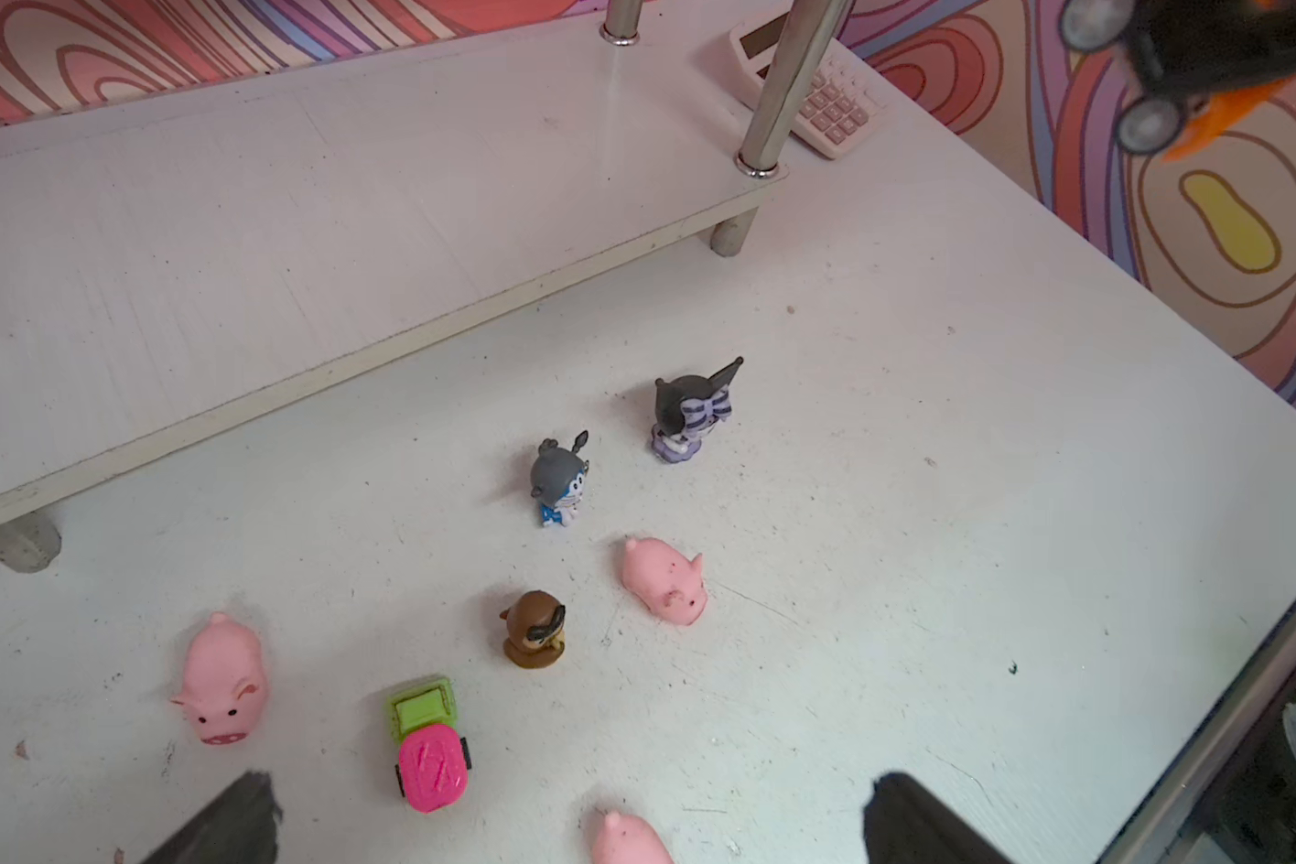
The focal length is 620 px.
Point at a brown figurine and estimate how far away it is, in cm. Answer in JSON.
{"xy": [534, 628], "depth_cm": 26.5}
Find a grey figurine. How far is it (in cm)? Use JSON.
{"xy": [559, 481], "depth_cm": 30.8}
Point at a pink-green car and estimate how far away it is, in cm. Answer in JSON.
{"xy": [431, 756], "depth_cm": 24.6}
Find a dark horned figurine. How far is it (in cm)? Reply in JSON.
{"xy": [690, 406], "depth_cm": 31.9}
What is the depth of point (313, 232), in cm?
33.1
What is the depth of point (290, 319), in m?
0.30
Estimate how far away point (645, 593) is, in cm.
31.0
